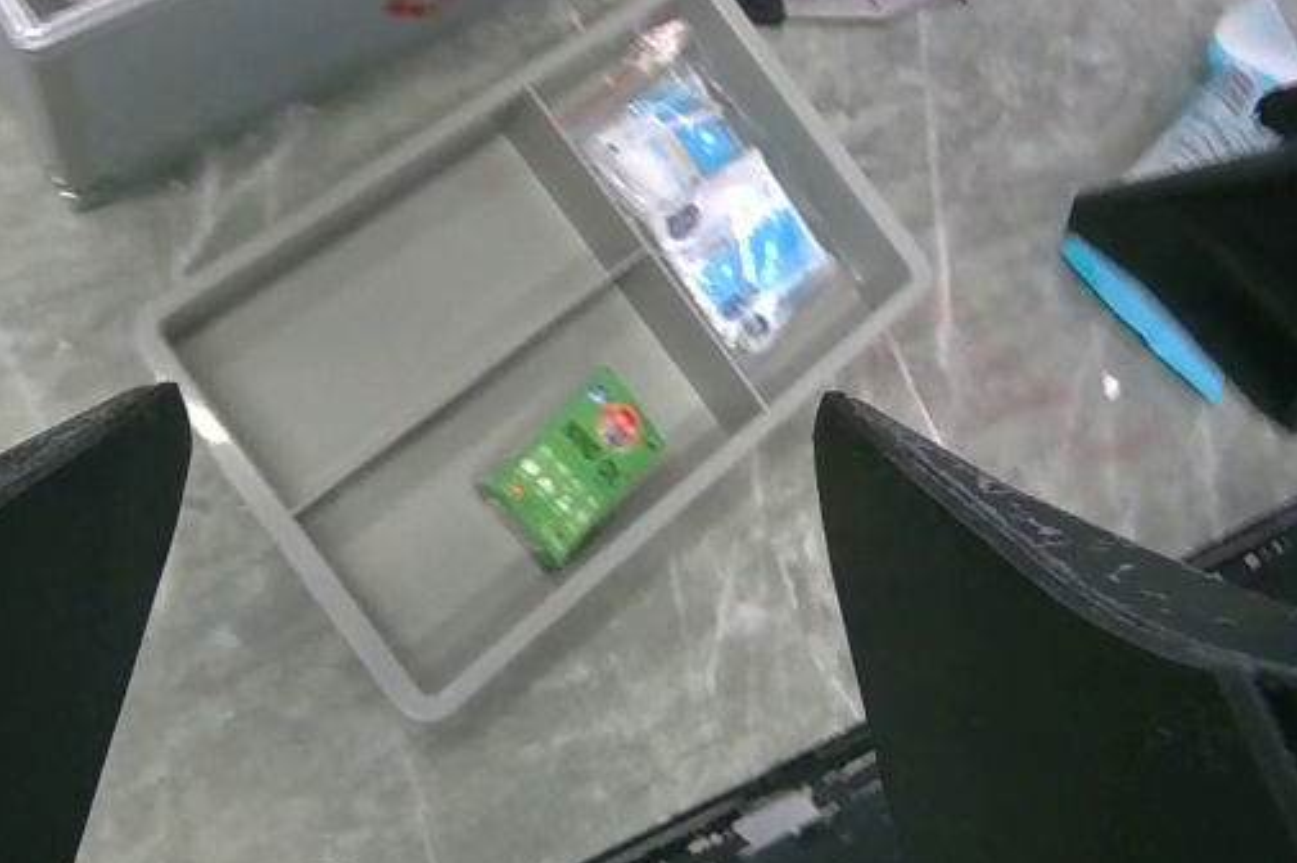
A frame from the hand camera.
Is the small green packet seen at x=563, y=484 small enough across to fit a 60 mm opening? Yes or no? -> yes
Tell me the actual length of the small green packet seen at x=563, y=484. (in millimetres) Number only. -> 56
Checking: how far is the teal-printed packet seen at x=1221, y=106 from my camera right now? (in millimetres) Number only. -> 479
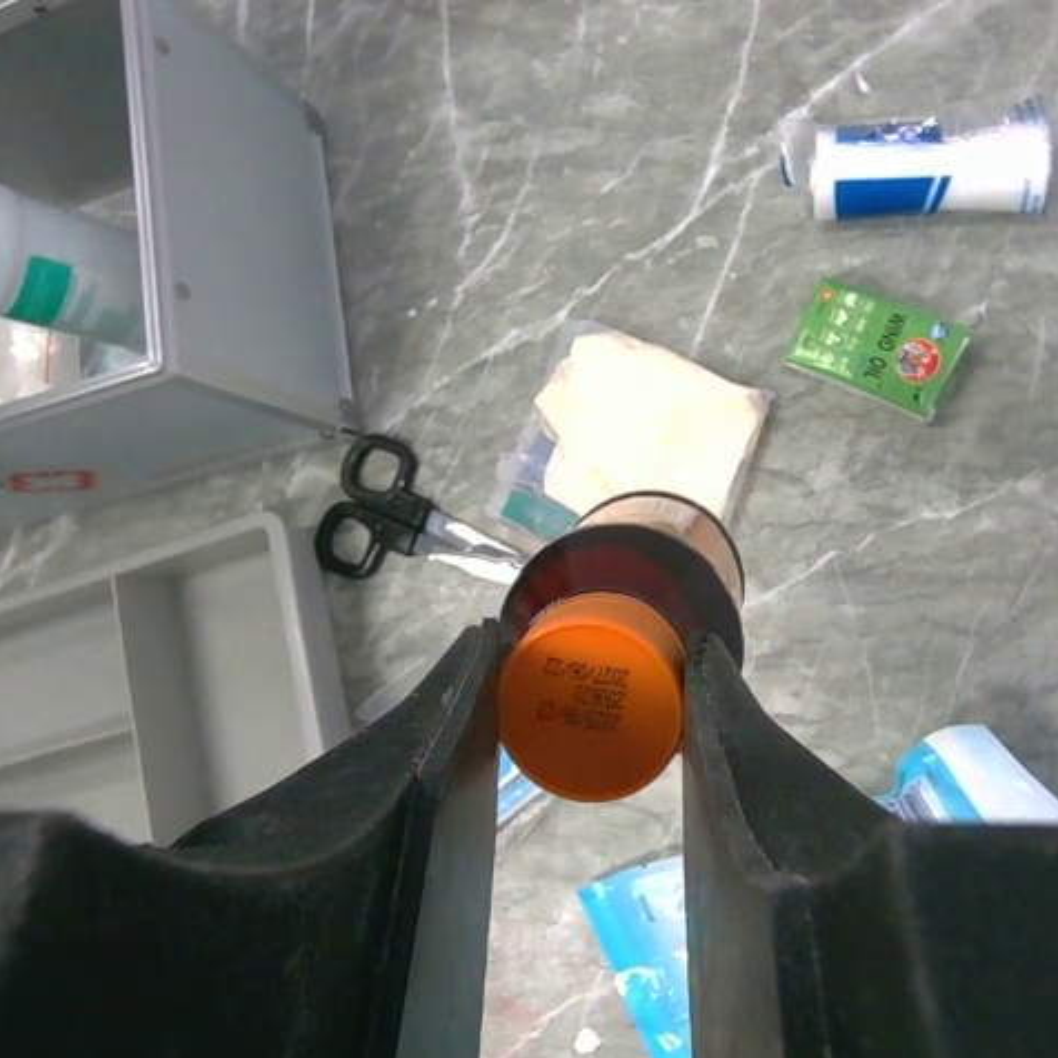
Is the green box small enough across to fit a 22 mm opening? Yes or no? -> no
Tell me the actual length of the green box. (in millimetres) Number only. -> 56
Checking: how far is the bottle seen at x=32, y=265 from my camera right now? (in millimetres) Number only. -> 327
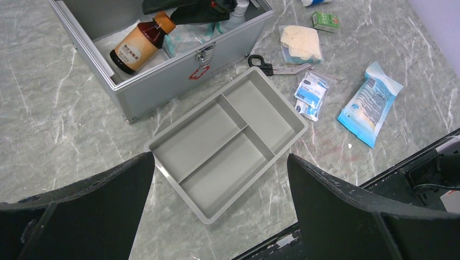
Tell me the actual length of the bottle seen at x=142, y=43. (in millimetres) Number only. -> 100
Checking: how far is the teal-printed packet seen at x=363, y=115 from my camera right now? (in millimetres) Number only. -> 470
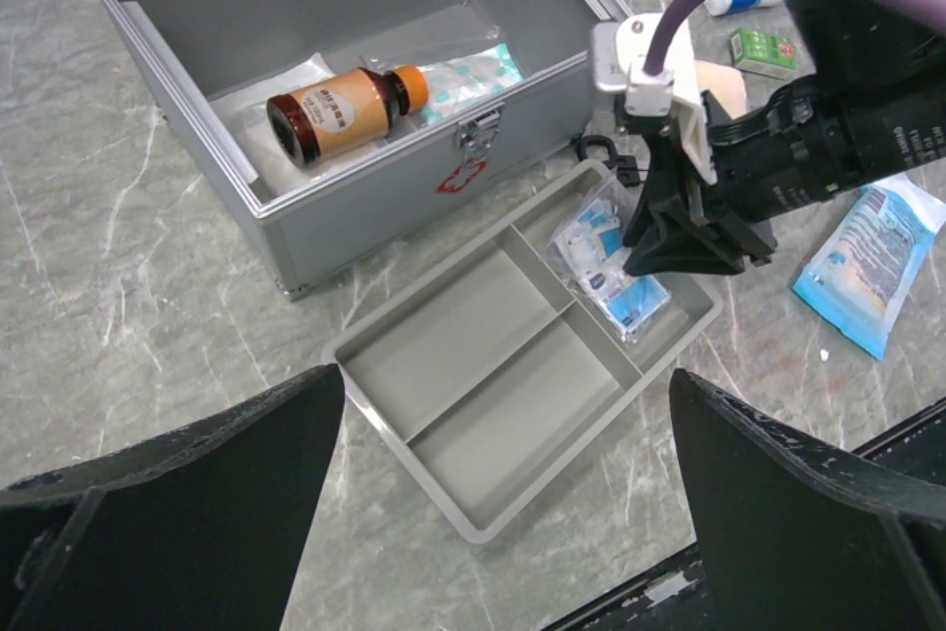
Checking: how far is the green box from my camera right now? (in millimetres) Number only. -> 518
